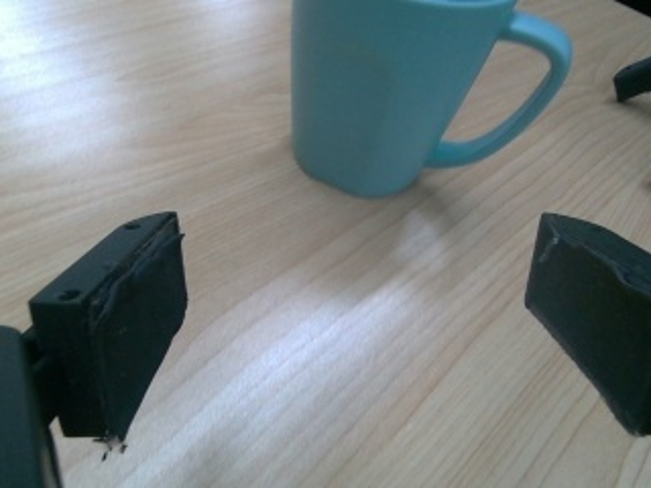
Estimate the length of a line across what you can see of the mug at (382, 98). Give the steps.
Physical span ≈ 10.9 cm
Endpoints: (291, 98), (552, 98)
Apparent span = 552 − 291 = 261 px
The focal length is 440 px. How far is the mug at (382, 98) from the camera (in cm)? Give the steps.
Distance from the camera = focal length × physical span / apparent span = 440 × 10.9 / 261 = 18.4 cm
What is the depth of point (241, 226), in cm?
20.1
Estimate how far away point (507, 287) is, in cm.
20.4
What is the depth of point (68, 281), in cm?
7.0
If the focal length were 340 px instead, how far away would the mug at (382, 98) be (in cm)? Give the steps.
Distance from the camera = focal length × physical span / apparent span = 340 × 10.9 / 261 = 14.2 cm
